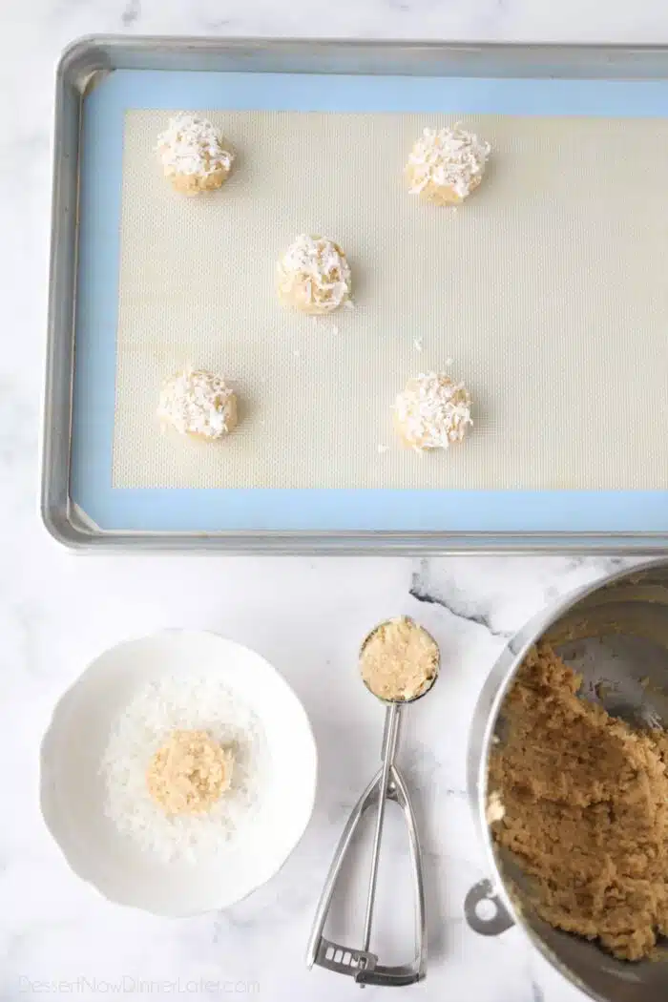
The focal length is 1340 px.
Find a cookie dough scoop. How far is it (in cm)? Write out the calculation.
Location: (397, 685)
Edges: (364, 983), (406, 616)
Size in the image = √((406 - 364)² + (983 - 616)²) = 369 px
True size ≈ 22.6 cm
Depth = focal length × true size / size in the image = 1340 × 22.6 / 369 = 82.1 cm
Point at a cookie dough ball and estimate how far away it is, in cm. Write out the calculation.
Location: (447, 165)
Edges: (408, 191), (482, 140)
Size in the image = √((482 - 408)² + (191 - 140)²) = 90 px
True size ≈ 5.7 cm
Depth = focal length × true size / size in the image = 1340 × 5.7 / 90 = 84.9 cm
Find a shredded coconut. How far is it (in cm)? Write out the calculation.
Location: (153, 736)
Edges: (175, 858), (195, 667)
Size in the image = √((195 - 175)² + (858 - 667)²) = 192 px
True size ≈ 11.6 cm
Depth = focal length × true size / size in the image = 1340 × 11.6 / 192 = 81.0 cm
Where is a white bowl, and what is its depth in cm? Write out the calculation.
Location: (88, 782)
Edges: (100, 890), (252, 653)
Size in the image = √((252 - 100)² + (890 - 653)²) = 282 px
True size ≈ 16.9 cm
Depth = focal length × true size / size in the image = 1340 × 16.9 / 282 = 80.3 cm
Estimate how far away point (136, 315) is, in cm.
86.5
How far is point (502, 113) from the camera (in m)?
0.888
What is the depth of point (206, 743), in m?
0.790
